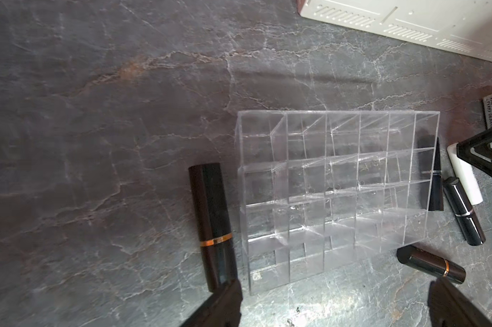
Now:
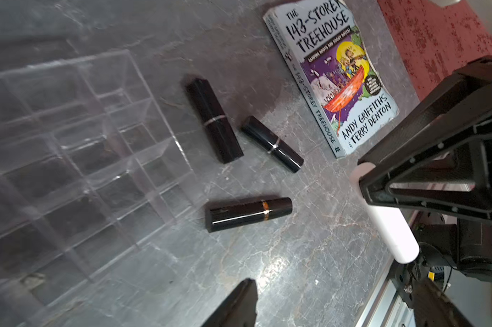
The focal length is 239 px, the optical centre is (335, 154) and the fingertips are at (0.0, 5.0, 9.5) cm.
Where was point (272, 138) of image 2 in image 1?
[467, 204]
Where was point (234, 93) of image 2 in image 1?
[445, 153]
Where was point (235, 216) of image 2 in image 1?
[423, 259]
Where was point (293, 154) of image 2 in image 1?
[479, 228]
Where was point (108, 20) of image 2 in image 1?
[393, 76]
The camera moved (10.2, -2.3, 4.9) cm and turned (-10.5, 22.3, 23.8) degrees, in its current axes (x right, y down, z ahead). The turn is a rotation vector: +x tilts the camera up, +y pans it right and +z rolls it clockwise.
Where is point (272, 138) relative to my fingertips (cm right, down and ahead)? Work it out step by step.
Match in image 1: (467, 204)
Lens distortion: small
With the camera's turn undone = (467, 204) rotated by (10.5, -22.3, -23.8) degrees = (364, 125)
Parallax in x = 364 - 272 = 92 px
Pixels from centre = 364 - 335 = 29 px
Depth = (focal length * move right - pixels from centre * move ahead) / parallax = (239 * 10.2 - 29 * 4.9) / 92 = (2437.8 - 142.1) / 92 = 2295.7 / 92 = 25.0 cm
Right of the camera = (x - centre x) * depth / focal length = (272 - 335) * 25.0 / 239 = -6.6 cm
Down from the camera = (y - centre y) * depth / focal length = (138 - 154) * 25.0 / 239 = -1.7 cm
Offset = (right, down, depth) - fingertips = (-6.6, -1.7, 25.0) - (0.0, 5.0, 9.5) = (-6.6, -6.7, 15.5) cm
Is that point where the fingertips would close? no
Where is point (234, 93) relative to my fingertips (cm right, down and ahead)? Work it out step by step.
Match in image 1: (445, 153)
Lens distortion: small
With the camera's turn undone = (445, 153) rotated by (10.5, -22.3, -23.8) degrees = (331, 88)
Parallax in x = 331 - 234 = 97 px
Pixels from centre = 331 - 335 = -4 px
Depth = (focal length * move right - pixels from centre * move ahead) / parallax = (239 * 10.2 - (-4) * 4.9) / 97 = (2437.8 - (-19.6)) / 97 = 2457.4 / 97 = 25.3 cm
Right of the camera ≈ -10.7 cm
Down from the camera ≈ -6.1 cm
Offset = (right, down, depth) - fingertips = (-10.7, -6.1, 25.3) - (0.0, 5.0, 9.5) = (-10.7, -11.1, 15.8) cm
Is that point where the fingertips would close? no
